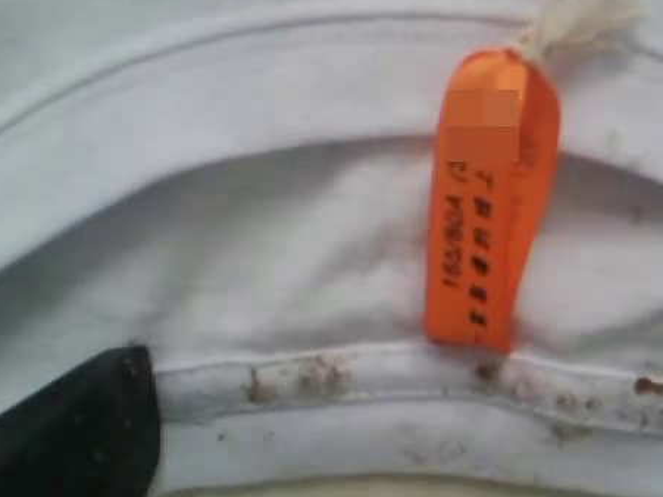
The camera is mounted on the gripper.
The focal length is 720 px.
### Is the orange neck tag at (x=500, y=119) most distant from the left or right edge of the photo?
left

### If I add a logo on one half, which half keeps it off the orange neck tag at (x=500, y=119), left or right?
left

